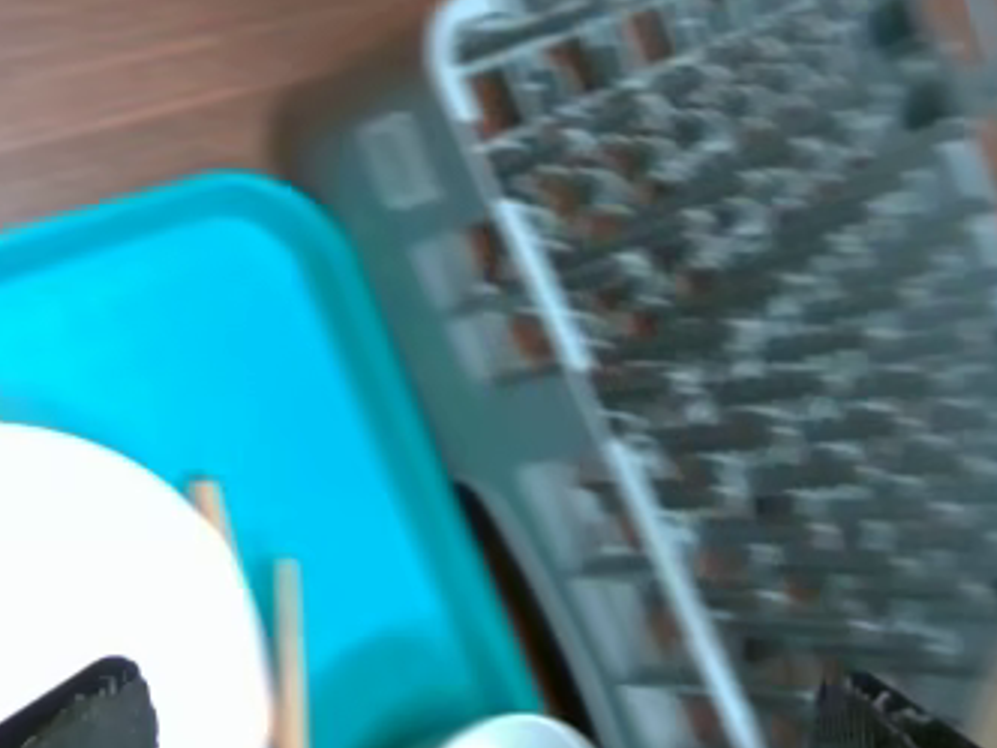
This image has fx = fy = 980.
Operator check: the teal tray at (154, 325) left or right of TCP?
Left.

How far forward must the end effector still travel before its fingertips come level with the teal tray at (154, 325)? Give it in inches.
About 9.9 inches.

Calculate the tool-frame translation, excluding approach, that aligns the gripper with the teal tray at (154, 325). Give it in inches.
Left: 4.7 inches, then down: 2.8 inches.

